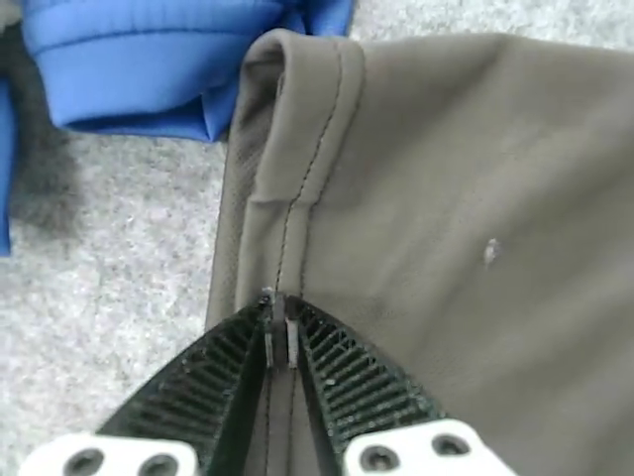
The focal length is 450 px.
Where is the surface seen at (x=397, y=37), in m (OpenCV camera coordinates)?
(0.027, -0.058, 0.133)

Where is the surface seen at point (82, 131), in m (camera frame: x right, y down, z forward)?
(-0.057, -0.026, 0.115)

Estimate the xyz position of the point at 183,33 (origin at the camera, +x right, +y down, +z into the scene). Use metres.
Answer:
(-0.027, -0.045, 0.101)

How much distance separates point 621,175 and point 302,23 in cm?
9.9

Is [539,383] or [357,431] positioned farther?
[539,383]

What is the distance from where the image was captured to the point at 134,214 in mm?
132

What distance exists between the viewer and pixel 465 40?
120 millimetres

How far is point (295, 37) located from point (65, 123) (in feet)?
0.192

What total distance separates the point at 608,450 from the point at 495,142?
0.093m

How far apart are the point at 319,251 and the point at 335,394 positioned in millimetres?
45

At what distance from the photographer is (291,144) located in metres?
0.116

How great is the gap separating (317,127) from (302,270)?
0.039 m

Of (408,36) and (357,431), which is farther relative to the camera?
(408,36)

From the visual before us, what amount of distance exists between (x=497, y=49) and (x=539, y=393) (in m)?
0.096

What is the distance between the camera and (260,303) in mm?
120

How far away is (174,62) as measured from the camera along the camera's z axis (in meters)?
0.103

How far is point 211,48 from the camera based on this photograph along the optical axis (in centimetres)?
10.6

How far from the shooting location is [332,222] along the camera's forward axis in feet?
0.413

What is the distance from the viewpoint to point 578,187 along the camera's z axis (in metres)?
0.125

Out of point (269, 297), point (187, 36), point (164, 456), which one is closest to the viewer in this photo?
point (164, 456)

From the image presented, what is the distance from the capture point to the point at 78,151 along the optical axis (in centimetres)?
13.1

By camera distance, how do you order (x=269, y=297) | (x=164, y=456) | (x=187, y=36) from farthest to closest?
1. (x=269, y=297)
2. (x=187, y=36)
3. (x=164, y=456)

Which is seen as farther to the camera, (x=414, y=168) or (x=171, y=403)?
(x=414, y=168)
